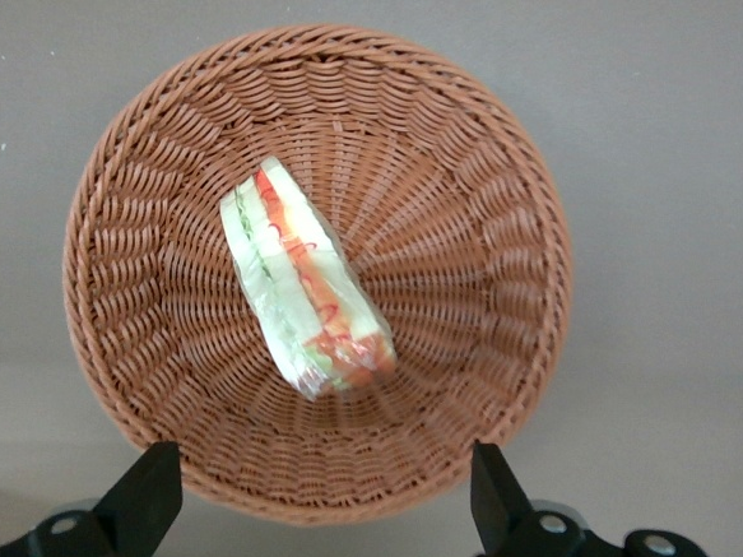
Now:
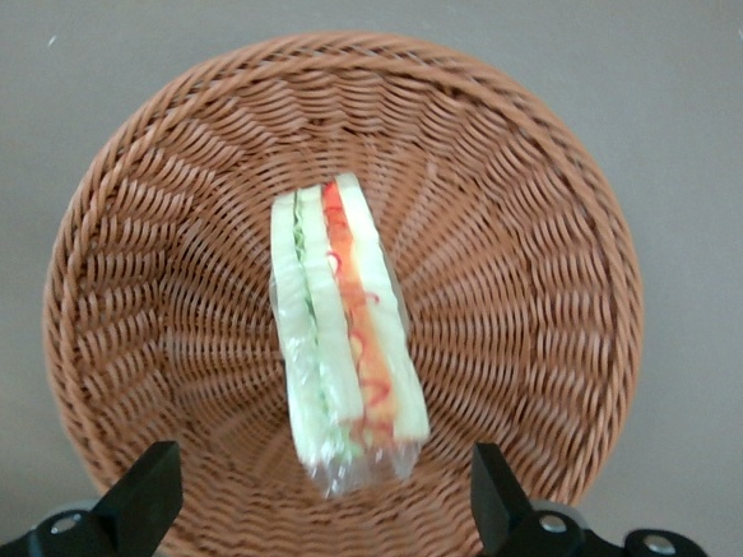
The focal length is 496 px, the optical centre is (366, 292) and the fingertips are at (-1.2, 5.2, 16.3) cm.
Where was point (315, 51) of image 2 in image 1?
[197, 70]
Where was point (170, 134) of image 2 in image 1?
[115, 181]
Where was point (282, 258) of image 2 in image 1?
[236, 243]
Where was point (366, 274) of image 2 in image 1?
[301, 230]
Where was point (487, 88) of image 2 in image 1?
[344, 43]
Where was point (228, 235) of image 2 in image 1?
[198, 245]
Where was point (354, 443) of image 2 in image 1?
[322, 354]
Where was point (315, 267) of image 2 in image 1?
[262, 239]
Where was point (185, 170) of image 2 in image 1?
[141, 206]
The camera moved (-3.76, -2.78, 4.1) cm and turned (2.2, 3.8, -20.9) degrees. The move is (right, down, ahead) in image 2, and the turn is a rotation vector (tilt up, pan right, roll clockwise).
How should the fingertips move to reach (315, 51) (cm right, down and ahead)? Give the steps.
Same point in image 1: (197, 70)
Lens distortion: small
Corrected for the turn = (197, 70) rotated by (-2.2, -3.8, 20.9) degrees = (252, 37)
Parallax in x = 252 - 315 = -63 px
Pixels from centre = 252 - 366 = -114 px
Depth = (focal length · move right - pixels from centre · move ahead) / parallax = (496 · (-3.76) - (-114) · 4.1) / (-63) = (-1864.96 - (-467.4)) / (-63) = -1397.56 / (-63) = 22.2 cm
Right of the camera = (x - centre x) · depth / focal length = (315 - 366) · 22.2 / 496 = -2.3 cm
Down from the camera = (y - centre y) · depth / focal length = (51 - 292) · 22.2 / 496 = -10.8 cm
From the fingertips = (right, down, depth) - fingertips = (-2.3, -10.8, 22.2) - (-1.2, 5.2, 16.3) = (-1.1, -16.0, 5.9) cm
Would the fingertips close on that exact spot? no
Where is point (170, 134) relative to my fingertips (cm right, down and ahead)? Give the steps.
Same point in image 1: (115, 181)
Lens distortion: small
Corrected for the turn = (115, 181) rotated by (-2.2, -3.8, 20.9) degrees = (131, 107)
Parallax in x = 131 - 170 = -39 px
Pixels from centre = 131 - 366 = -235 px
Depth = (focal length · move right - pixels from centre · move ahead) / parallax = (496 · (-3.76) - (-235) · 4.1) / (-39) = (-1864.96 - (-963.5)) / (-39) = -901.46 / (-39) = 23.1 cm
Right of the camera = (x - centre x) · depth / focal length = (170 - 366) · 23.1 / 496 = -9.1 cm
Down from the camera = (y - centre y) · depth / focal length = (134 - 292) · 23.1 / 496 = -7.4 cm
From the fingertips = (right, down, depth) - fingertips = (-9.1, -7.4, 23.1) - (-1.2, 5.2, 16.3) = (-7.9, -12.6, 6.8) cm
Would the fingertips close on that exact spot? no
